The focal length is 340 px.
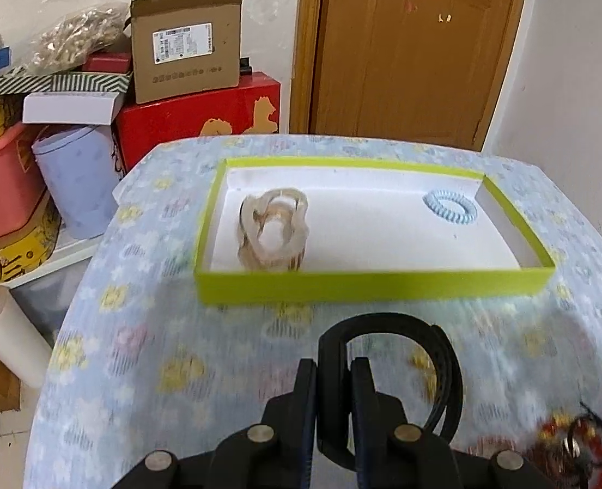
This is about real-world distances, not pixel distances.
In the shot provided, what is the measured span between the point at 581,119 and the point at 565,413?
1.30 metres

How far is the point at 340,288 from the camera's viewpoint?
0.21 m

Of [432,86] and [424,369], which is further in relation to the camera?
[432,86]

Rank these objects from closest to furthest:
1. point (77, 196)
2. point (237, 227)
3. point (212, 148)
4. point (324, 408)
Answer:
point (324, 408) → point (237, 227) → point (212, 148) → point (77, 196)

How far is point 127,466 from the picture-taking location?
0.13 metres

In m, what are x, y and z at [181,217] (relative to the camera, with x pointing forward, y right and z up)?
(0.294, -0.109, 0.026)

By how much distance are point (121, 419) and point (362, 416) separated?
151mm

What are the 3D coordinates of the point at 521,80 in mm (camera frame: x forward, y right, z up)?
(1104, 929, 754)

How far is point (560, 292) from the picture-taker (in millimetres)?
240

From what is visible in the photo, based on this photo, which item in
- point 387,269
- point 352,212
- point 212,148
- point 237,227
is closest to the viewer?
point 387,269

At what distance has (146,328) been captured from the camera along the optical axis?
20.2cm

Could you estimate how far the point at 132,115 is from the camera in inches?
25.22

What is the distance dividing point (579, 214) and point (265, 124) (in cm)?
71.4

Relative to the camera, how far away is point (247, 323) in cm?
21.0

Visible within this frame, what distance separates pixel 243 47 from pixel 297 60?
0.527 feet

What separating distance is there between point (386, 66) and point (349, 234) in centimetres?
90.2

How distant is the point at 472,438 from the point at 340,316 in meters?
0.12

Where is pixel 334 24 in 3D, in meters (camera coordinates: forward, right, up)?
(0.799, 0.077, 0.628)

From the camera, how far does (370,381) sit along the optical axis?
9.5 centimetres

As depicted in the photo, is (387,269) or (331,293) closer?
(331,293)

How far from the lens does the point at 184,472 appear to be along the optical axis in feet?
0.20

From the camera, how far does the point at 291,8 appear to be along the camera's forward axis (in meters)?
0.76

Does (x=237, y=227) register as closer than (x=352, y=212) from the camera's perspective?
Yes
